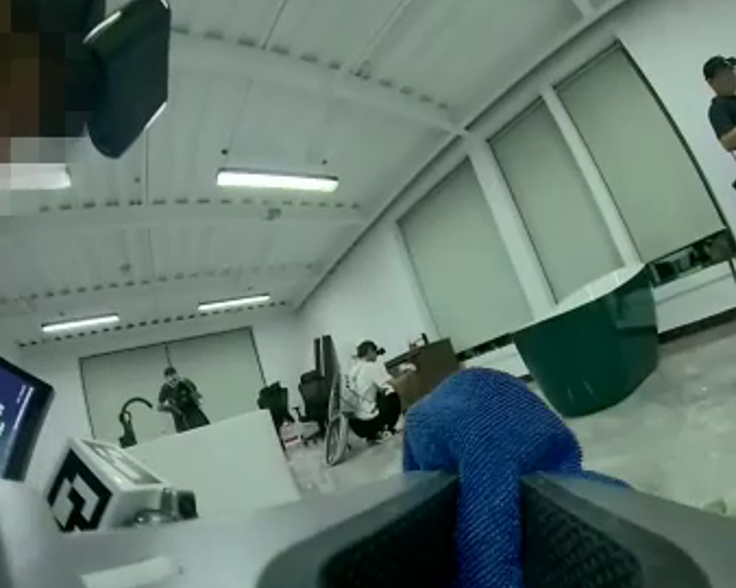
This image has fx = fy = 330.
The spot at (227,480) appears at a camera distance of 1.29 m.
The spot at (719,386) appears at a camera distance of 0.71 m.
The spot at (240,79) appears at a camera distance of 2.29 m.
